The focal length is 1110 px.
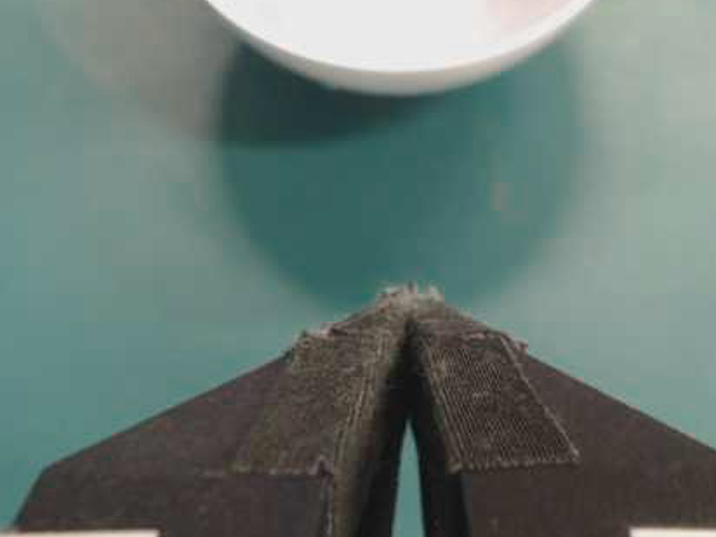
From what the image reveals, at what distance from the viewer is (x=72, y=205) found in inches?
14.48

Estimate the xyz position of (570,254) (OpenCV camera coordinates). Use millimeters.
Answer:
(68, -4, 352)

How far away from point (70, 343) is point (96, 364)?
0.011 metres

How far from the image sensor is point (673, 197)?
363mm

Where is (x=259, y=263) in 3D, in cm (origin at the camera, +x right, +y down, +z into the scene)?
(-3.1, -0.2, 35.4)

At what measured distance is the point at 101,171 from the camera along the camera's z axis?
0.374m

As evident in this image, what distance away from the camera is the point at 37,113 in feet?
1.273

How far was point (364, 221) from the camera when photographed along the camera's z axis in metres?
0.361

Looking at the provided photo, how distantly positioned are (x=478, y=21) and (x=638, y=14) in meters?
0.063

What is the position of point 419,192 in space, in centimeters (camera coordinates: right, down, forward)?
(2.0, -2.5, 36.6)

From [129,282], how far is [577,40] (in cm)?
18.1

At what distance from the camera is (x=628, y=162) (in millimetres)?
370

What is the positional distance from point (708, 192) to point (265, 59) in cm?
16.1

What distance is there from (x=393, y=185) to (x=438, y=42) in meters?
0.058

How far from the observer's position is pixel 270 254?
35.6 cm

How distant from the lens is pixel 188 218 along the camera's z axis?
1.194ft

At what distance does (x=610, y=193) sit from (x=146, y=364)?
0.159 metres

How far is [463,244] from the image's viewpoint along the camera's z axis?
0.355 m
